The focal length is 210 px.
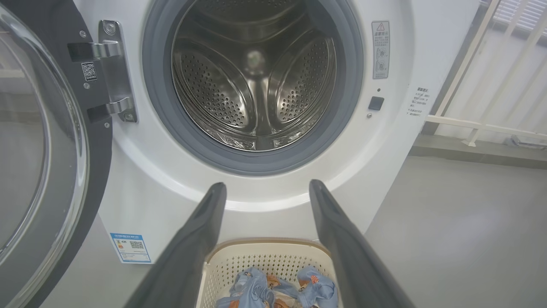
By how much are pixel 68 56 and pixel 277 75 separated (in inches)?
20.54

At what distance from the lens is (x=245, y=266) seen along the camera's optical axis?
1.668 feet

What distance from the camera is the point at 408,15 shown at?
0.280 metres

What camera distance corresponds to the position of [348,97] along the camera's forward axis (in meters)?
0.348

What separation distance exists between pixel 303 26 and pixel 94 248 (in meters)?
0.844

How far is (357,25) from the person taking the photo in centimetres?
29.5

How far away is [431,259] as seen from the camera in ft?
2.229

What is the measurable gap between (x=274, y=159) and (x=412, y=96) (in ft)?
0.847

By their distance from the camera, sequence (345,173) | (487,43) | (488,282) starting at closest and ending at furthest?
(345,173), (488,282), (487,43)

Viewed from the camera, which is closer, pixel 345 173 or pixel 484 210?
pixel 345 173

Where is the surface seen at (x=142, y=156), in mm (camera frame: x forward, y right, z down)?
(367, -236, -14)

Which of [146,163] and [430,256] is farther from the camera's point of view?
[430,256]

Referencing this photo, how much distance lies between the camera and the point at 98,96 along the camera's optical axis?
0.263 meters

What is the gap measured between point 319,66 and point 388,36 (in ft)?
1.187

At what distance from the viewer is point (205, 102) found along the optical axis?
2.159 ft

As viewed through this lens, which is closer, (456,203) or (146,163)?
(146,163)

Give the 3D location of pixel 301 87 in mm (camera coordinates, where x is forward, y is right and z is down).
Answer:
(679, 87, -252)

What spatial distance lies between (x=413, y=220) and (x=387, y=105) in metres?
0.676

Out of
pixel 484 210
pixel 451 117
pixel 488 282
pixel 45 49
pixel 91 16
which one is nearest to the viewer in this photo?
pixel 45 49

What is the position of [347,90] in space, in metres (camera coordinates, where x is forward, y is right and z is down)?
(0.342, 0.119, -0.121)

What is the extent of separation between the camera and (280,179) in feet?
1.406

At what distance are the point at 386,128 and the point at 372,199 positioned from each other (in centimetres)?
16.4

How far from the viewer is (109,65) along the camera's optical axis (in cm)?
27.1
